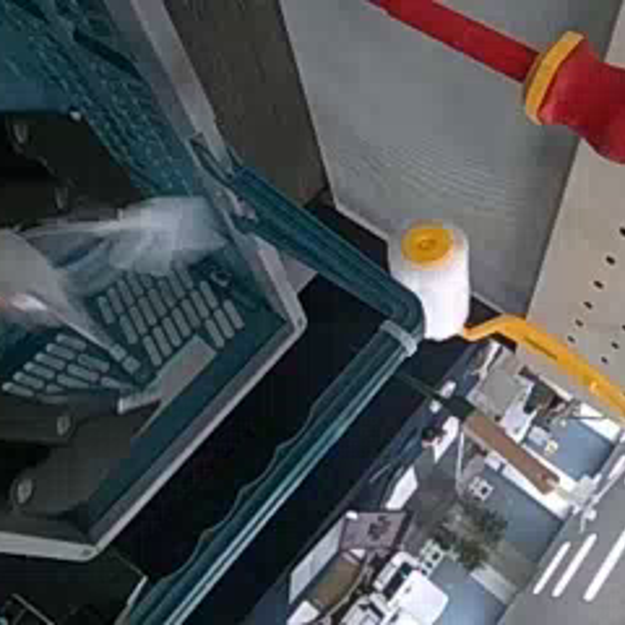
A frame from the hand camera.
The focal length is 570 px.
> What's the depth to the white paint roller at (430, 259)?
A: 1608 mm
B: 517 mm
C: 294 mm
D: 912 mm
C
